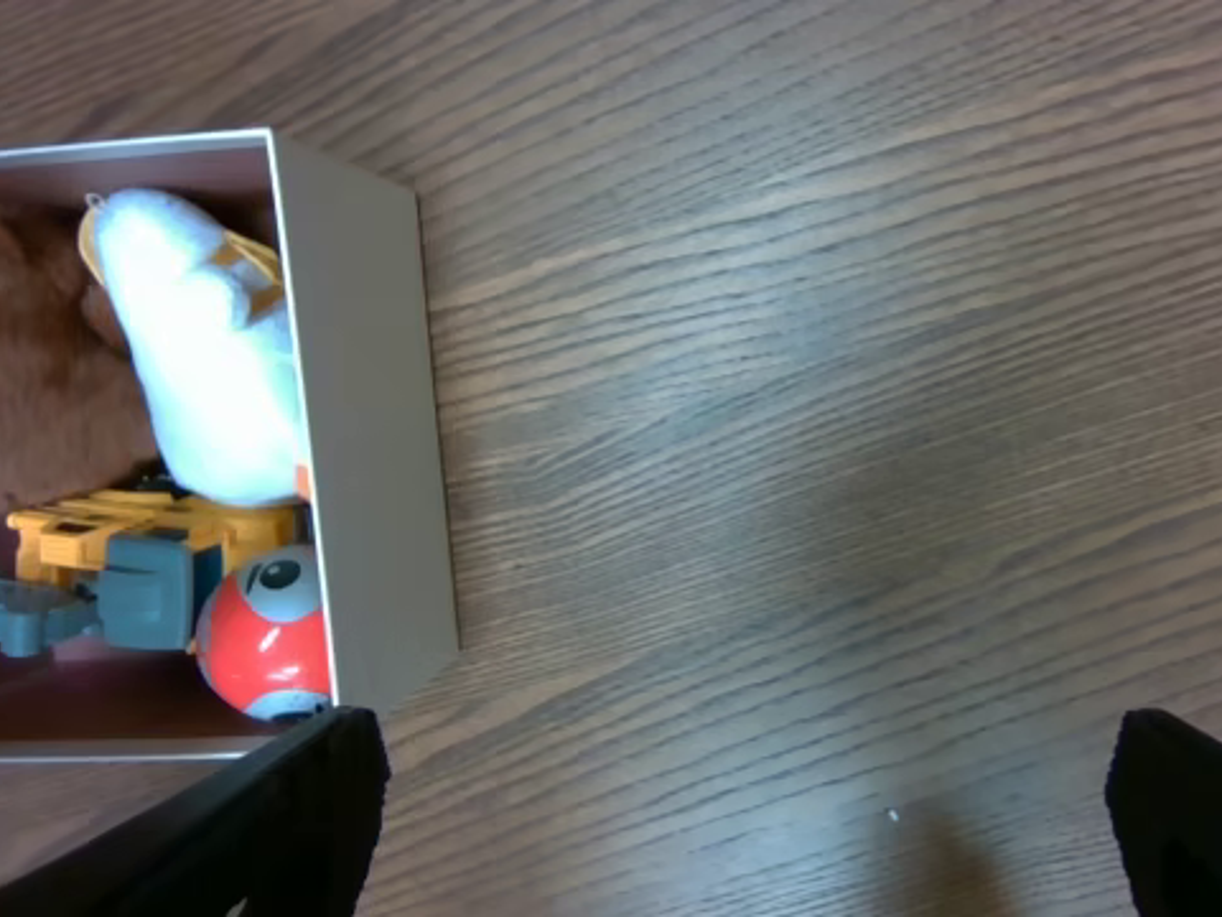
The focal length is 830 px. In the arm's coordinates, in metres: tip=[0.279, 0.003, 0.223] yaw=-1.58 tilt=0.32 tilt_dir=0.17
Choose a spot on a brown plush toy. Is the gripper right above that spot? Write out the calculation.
Brown plush toy: pixel (36, 408)
Where the gripper would land: (773, 476)
Gap right in the image ≈ -0.250 m
Gap up in the image ≈ 0.030 m
Image right, in the arm's axes = (cos(yaw), sin(yaw)) = (cos(-1.58), sin(-1.58)) = (-0.009, -1.000)
Image up, in the arm's axes = (-sin(yaw), cos(yaw)) = (1.000, -0.009)
Move = gap right × image right + gap up × image up = -0.250 × (-0.009, -1.000) + 0.030 × (1.000, -0.009) = (0.032, 0.250) m
Goal = tip + move = (0.279, 0.003) + (0.032, 0.250) = (0.311, 0.253) m
Distance to move = √(0.032² + 0.250²) = 0.252 m
Lined up (within 0.02 m)? 0.252 ≥ 0.02, so no
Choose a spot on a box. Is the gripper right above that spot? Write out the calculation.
Box: pixel (115, 709)
Where the gripper would land: (773, 476)
Gap right in the image ≈ -0.241 m
Gap up in the image ≈ -0.083 m
Image right, in the arm's axes = (cos(yaw), sin(yaw)) = (cos(-1.58), sin(-1.58)) = (-0.009, -1.000)
Image up, in the arm's axes = (-sin(yaw), cos(yaw)) = (1.000, -0.009)
Move = gap right × image right + gap up × image up = -0.241 × (-0.009, -1.000) + (-0.083) × (1.000, -0.009) = (-0.081, 0.242) m
Goal = tip + move = (0.279, 0.003) + (-0.081, 0.242) = (0.198, 0.245) m
Distance to move = √((-0.081)² + 0.242²) = 0.255 m
Lined up (within 0.02 m)? 0.255 ≥ 0.02, so no
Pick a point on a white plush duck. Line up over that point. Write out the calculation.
White plush duck: pixel (189, 278)
Where the gripper would land: (773, 476)
Gap right in the image ≈ -0.193 m
Gap up in the image ≈ 0.072 m
Image right, in the arm's axes = (cos(yaw), sin(yaw)) = (cos(-1.58), sin(-1.58)) = (-0.009, -1.000)
Image up, in the arm's axes = (-sin(yaw), cos(yaw)) = (1.000, -0.009)
Move = gap right × image right + gap up × image up = -0.193 × (-0.009, -1.000) + 0.072 × (1.000, -0.009) = (0.074, 0.192) m
Goal = tip + move = (0.279, 0.003) + (0.074, 0.192) = (0.353, 0.195) m
Distance to move = √(0.074² + 0.192²) = 0.206 m
Lined up already (within 0.02 m)? 0.206 ≥ 0.02, so no
